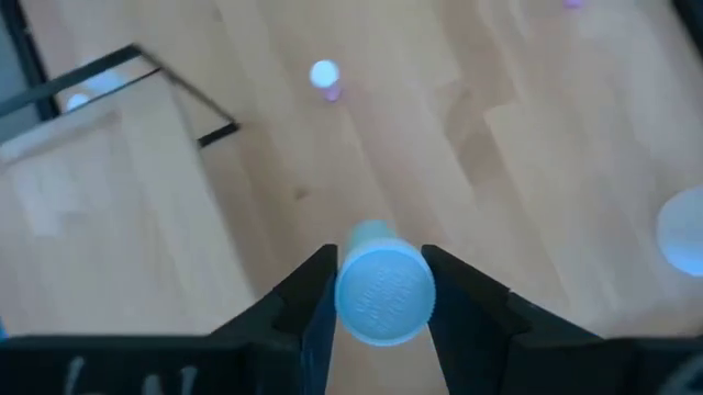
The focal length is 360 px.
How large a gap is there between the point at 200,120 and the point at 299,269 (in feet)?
1.317

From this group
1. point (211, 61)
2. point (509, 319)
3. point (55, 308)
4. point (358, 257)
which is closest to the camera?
point (509, 319)

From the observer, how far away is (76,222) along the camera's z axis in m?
0.282

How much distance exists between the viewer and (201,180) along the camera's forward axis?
0.895 ft

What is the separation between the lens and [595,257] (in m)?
0.380

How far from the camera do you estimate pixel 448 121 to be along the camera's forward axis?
40.3cm

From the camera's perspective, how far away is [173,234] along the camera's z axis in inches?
10.74

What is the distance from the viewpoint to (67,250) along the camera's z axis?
281 millimetres

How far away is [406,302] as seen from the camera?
0.275 ft

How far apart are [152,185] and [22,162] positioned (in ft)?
0.386

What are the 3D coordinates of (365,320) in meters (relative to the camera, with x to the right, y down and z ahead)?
(0.004, 0.030, 0.084)

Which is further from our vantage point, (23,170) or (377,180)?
(377,180)

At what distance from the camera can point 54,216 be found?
284 mm

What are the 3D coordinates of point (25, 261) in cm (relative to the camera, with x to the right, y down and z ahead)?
(-26.3, 5.4, 28.4)

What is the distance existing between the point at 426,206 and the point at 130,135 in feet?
0.969

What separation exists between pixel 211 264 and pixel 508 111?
1.135 feet

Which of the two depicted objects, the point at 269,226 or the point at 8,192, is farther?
the point at 269,226

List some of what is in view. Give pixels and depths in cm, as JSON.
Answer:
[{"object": "whitish cap", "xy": [383, 295], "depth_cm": 8.4}]
